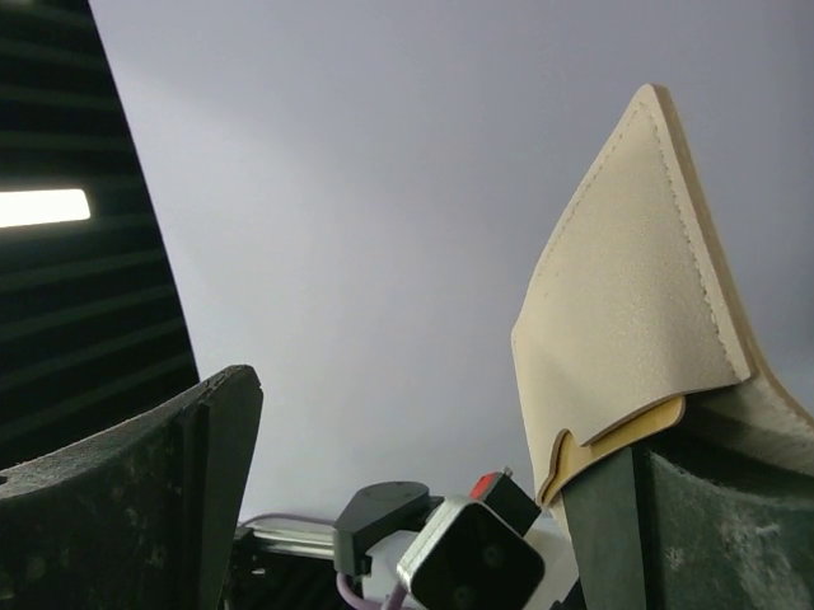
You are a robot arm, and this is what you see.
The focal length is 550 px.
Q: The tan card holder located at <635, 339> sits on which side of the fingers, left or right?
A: Right
